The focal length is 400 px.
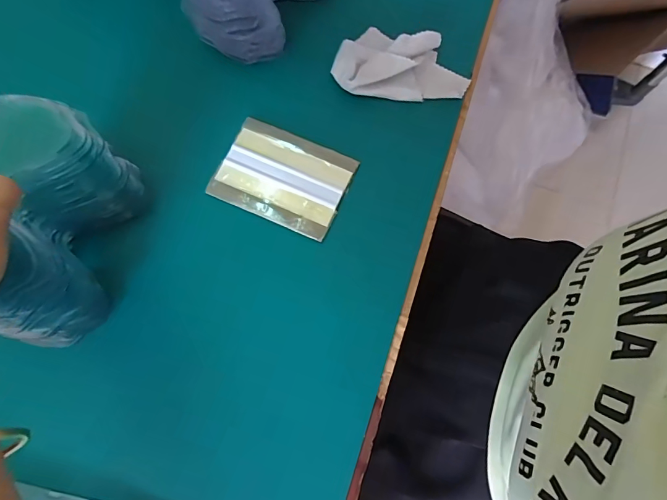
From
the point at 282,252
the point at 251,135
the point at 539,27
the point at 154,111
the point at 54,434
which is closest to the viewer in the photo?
the point at 54,434

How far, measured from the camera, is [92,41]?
435mm

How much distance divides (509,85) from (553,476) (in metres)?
0.922

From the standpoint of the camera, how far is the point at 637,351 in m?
0.173

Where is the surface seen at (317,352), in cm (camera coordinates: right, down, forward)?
(-1.4, 8.6, 33.5)

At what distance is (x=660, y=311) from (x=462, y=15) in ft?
1.442

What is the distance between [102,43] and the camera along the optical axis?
437 millimetres

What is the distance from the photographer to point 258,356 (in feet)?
1.061

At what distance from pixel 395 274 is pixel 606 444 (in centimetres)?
21.2

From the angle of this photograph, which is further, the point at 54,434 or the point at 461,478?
the point at 461,478

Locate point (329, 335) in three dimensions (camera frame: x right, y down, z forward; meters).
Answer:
(-0.004, 0.074, 0.343)

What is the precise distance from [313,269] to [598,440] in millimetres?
244

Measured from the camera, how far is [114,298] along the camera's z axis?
303 mm

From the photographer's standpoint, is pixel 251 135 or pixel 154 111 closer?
pixel 251 135

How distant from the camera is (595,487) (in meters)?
0.162

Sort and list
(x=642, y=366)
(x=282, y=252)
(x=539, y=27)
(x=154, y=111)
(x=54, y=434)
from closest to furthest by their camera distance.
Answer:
(x=642, y=366), (x=54, y=434), (x=282, y=252), (x=154, y=111), (x=539, y=27)

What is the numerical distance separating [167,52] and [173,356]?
13.26 inches

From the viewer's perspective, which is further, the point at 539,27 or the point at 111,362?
the point at 539,27

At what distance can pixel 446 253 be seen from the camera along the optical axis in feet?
1.584

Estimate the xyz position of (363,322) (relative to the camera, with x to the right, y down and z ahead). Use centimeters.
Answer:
(2.6, 6.4, 34.9)

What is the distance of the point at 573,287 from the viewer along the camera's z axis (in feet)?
0.729

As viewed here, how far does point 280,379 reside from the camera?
31.7cm

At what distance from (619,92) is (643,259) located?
1258 mm
